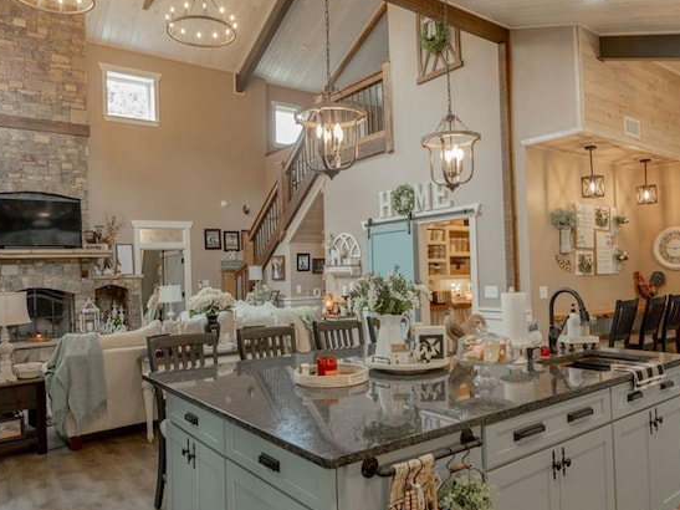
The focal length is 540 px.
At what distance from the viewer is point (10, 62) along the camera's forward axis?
351 inches

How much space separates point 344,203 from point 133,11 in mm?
5185

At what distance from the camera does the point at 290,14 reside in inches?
415

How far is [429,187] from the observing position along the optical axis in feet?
23.2

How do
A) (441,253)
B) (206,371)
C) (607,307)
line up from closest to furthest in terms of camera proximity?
(206,371), (607,307), (441,253)

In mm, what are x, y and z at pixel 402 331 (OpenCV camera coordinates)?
(335, 411, 2883)

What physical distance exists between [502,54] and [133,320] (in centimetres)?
758

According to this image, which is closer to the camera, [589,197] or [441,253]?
[589,197]

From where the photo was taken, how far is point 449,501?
5.86ft

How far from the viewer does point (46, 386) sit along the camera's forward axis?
4906 mm

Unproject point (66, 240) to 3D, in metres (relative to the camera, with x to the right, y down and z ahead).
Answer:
(-4.61, -0.24, 9.27)

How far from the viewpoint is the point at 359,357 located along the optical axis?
336cm

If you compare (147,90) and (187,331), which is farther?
(147,90)

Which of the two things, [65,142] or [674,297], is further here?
[65,142]

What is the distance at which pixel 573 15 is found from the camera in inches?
201

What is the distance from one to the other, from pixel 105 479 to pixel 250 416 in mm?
2746

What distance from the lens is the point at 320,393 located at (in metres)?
2.41

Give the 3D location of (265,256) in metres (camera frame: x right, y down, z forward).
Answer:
(-1.45, 0.04, 10.59)

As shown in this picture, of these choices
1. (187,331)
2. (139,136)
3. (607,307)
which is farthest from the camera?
(139,136)

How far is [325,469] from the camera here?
1.65m

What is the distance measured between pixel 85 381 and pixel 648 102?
6722mm

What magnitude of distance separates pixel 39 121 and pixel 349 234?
18.1ft

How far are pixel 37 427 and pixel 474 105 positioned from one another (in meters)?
5.66
